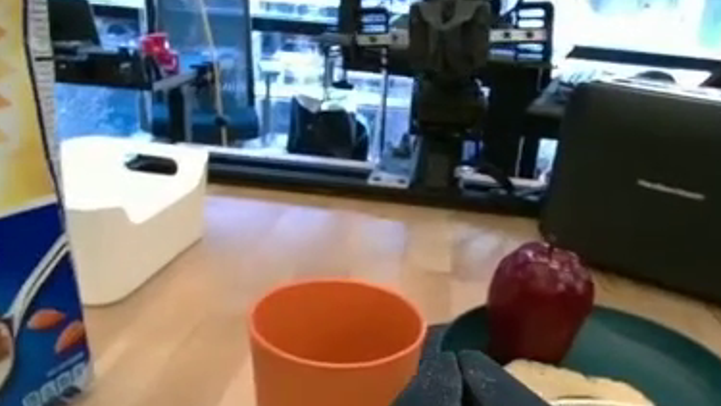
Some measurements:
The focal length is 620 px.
distance camera the dark-red fruit located at (x=539, y=295)
Give it in m. Roughly is fine. Answer: 0.39 meters
Would the dark-red fruit located at (x=539, y=295) make it through a 0.09 meters-wide passage? Answer: yep
Depth estimate for the teal plate located at (x=629, y=349), please. Give it in m. Roughly is fine. Answer: 0.44 meters
